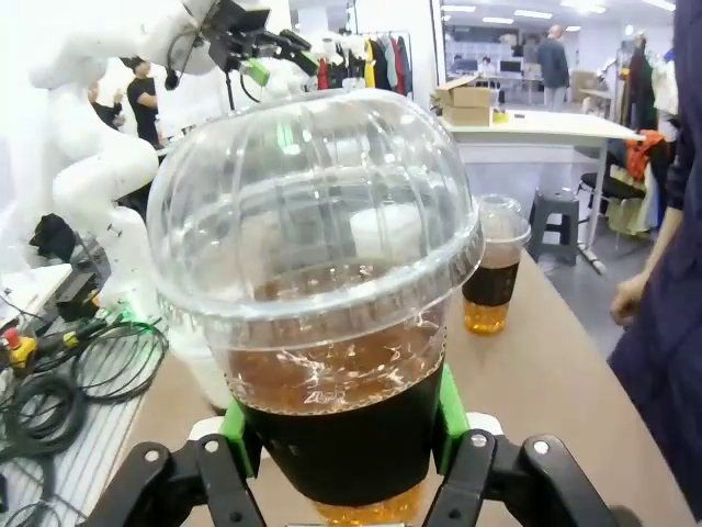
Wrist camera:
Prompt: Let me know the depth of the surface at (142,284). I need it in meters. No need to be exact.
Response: 0.8 m

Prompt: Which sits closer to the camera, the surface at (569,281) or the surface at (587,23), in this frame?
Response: the surface at (569,281)

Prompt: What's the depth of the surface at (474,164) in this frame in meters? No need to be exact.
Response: 4.2 m

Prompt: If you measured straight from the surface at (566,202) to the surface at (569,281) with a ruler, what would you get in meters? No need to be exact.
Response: 0.5 m

